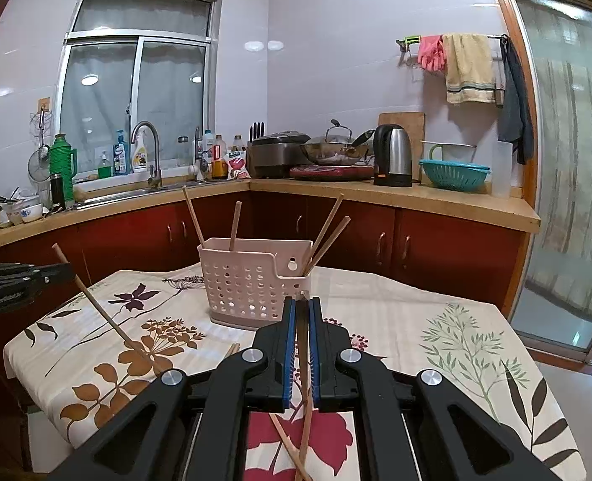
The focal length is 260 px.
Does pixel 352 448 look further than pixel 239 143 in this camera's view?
No

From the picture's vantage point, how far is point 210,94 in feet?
4.973

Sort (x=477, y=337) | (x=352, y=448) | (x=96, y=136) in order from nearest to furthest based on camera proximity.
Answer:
1. (x=352, y=448)
2. (x=477, y=337)
3. (x=96, y=136)

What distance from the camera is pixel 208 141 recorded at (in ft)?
4.710

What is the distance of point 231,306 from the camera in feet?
1.390

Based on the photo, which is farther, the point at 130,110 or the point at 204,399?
the point at 130,110

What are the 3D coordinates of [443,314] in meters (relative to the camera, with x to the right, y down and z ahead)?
(0.288, 0.146, 0.431)

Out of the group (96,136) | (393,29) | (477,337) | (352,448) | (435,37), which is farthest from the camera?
(96,136)

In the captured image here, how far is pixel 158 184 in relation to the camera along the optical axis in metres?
1.241

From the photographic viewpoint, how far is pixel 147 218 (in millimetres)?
864

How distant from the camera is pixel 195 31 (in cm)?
136.3

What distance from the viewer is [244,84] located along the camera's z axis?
1608 millimetres

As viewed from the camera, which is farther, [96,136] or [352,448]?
[96,136]

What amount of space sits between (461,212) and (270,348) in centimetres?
64.2

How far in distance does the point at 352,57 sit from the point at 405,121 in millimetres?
542

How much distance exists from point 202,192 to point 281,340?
3.360 feet

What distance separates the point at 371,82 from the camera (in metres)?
1.175

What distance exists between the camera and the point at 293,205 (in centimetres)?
101.0

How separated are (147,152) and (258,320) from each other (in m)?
1.387

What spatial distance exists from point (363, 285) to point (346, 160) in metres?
0.660

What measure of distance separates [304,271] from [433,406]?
0.333 m

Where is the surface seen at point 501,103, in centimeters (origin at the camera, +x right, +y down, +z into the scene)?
(84.2, -56.8, 69.3)

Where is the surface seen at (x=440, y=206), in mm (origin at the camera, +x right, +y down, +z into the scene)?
(376, -88, 594)
